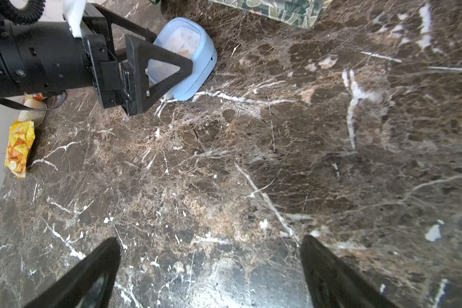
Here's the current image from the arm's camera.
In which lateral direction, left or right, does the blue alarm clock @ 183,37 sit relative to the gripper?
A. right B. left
B
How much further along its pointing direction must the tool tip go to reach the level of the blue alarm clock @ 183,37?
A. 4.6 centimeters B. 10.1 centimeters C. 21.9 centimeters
C
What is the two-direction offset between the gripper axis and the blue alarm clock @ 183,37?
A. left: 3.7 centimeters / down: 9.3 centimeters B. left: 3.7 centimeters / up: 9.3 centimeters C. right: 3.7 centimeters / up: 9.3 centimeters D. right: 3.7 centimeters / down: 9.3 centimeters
B
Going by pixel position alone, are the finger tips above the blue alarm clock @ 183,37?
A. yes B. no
B
